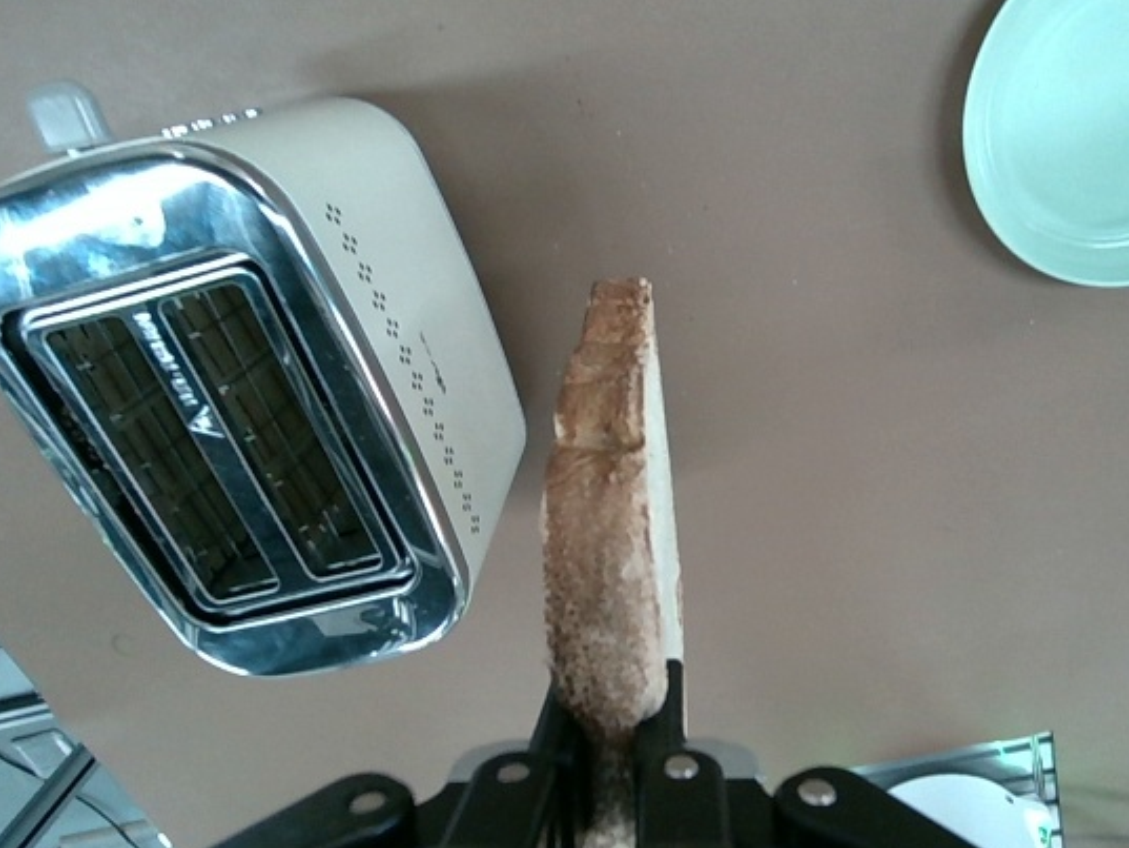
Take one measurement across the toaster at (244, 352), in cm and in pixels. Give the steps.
Real size ≈ 24.7 cm
Edges: (165, 131), (355, 662)
Size in the image = √((355 − 165)² + (662 − 131)²) = 564 px
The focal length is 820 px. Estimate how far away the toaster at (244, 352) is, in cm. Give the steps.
Depth = focal length × real size ÷ size in the image = 820 × 24.7 ÷ 564 = 35.9 cm
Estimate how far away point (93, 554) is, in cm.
59.3
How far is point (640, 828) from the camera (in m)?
0.101
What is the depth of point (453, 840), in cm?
9.7
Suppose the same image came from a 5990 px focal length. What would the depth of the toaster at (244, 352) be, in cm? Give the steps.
Depth = focal length × real size ÷ size in the image = 5990 × 24.7 ÷ 564 = 262.3 cm
